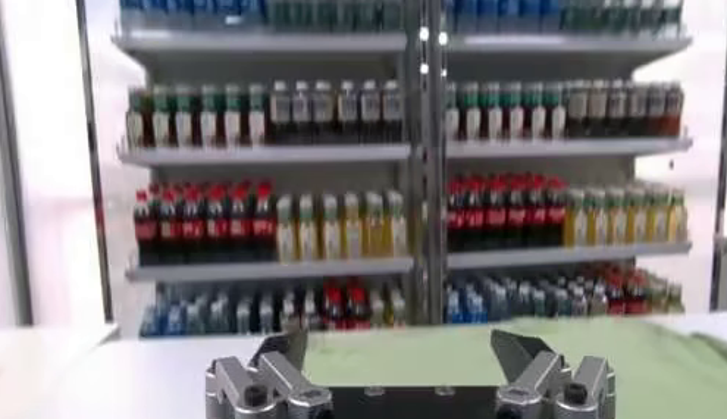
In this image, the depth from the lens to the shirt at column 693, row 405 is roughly 0.51 meters.
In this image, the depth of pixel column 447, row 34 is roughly 1.60 meters.
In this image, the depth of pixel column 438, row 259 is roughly 1.46 meters.
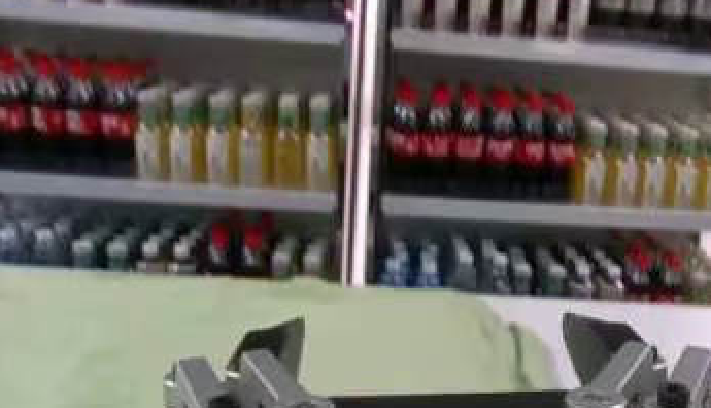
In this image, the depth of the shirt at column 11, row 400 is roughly 0.49 meters.
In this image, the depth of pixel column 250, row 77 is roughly 1.82 meters.
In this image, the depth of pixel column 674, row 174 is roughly 1.49 meters.
